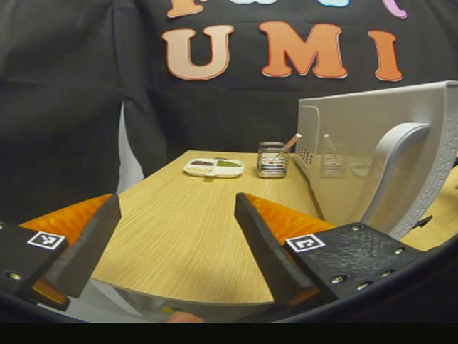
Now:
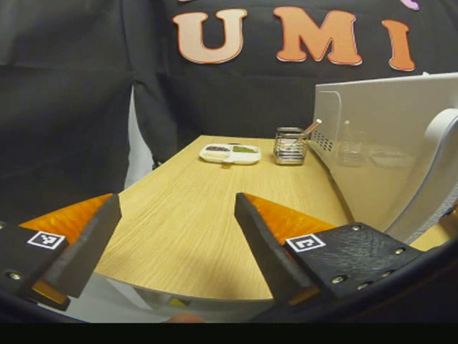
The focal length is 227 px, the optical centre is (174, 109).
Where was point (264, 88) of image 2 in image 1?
[251, 103]
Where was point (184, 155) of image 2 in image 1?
[169, 169]
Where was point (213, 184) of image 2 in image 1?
[194, 196]
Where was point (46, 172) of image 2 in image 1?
[37, 184]
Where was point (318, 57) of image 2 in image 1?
[303, 71]
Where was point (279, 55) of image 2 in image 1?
[265, 71]
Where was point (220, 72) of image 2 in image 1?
[207, 88]
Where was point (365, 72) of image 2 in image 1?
[351, 84]
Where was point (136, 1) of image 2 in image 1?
[127, 16]
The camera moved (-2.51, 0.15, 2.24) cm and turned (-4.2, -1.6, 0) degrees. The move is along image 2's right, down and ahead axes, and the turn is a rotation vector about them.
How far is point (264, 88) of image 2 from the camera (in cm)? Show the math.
In image 1: (251, 103)
Lens distortion: too large to triangulate
Depth by eye ≈ 89.9 cm
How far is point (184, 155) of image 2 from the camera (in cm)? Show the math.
In image 1: (169, 169)
Lens distortion: too large to triangulate
Depth by eye ≈ 63.6 cm
